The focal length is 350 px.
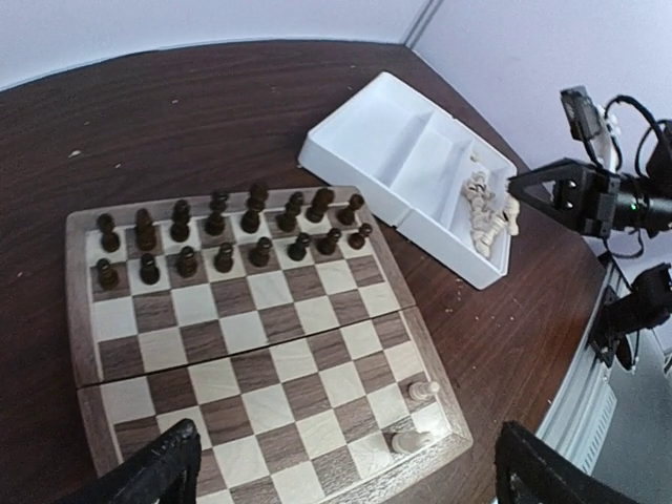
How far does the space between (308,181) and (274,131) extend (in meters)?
0.084

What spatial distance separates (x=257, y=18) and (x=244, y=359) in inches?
21.94

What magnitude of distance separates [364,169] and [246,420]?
12.57 inches

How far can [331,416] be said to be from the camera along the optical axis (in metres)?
0.243

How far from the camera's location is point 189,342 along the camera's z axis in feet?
0.748

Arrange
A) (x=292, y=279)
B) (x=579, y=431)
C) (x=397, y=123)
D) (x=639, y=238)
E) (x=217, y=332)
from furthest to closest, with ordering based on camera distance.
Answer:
(x=639, y=238)
(x=397, y=123)
(x=579, y=431)
(x=292, y=279)
(x=217, y=332)

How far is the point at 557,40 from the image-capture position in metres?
0.550

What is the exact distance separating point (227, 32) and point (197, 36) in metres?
0.054

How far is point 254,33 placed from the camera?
20.51 inches

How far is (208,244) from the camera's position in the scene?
0.271m

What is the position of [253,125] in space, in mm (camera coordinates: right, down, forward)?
(-111, -166, 396)

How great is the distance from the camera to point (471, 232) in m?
0.449

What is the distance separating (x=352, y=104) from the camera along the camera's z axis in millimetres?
434

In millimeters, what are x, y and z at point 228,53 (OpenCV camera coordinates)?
(-179, -320, 456)

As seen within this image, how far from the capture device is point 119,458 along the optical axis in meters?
0.169

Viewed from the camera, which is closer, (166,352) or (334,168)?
(166,352)

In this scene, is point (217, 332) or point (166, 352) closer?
point (166, 352)

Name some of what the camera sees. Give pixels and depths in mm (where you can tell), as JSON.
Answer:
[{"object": "board", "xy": [414, 415], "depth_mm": 269}, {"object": "tray", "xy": [487, 214]}]
